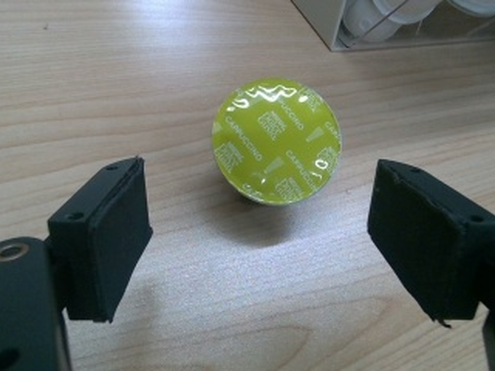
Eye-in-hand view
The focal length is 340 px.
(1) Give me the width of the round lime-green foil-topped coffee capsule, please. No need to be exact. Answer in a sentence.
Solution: The round lime-green foil-topped coffee capsule is roughly 0.05 metres across.
